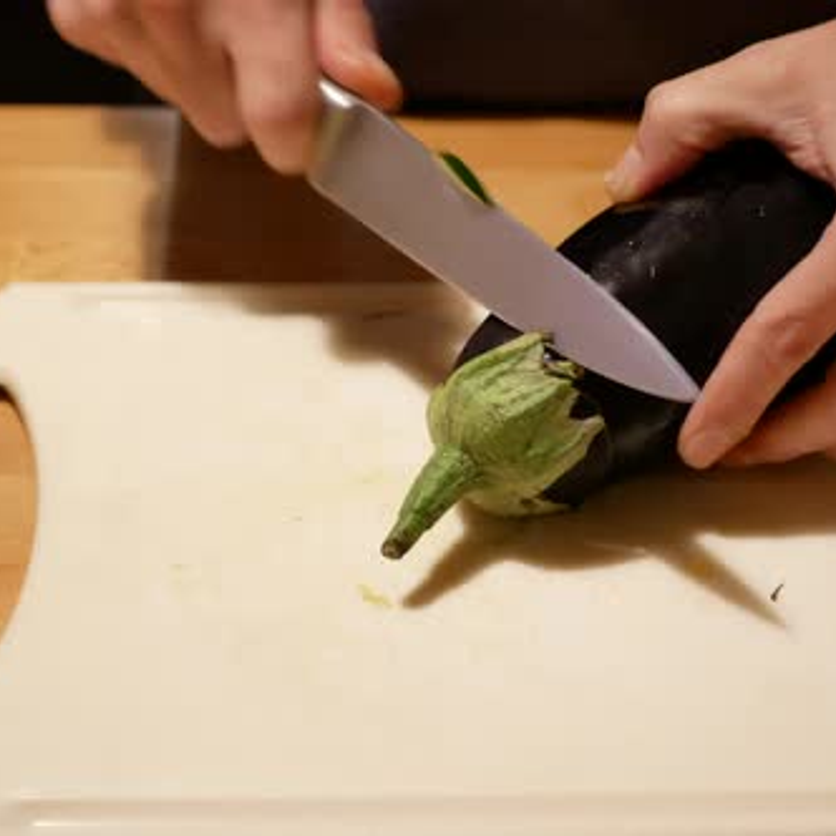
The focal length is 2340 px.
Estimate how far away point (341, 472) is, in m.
0.846
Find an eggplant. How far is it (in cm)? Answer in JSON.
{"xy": [671, 288], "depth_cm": 80.6}
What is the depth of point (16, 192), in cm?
98.0
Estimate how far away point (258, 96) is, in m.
0.809
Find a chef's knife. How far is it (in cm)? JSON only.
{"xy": [482, 248], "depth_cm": 82.0}
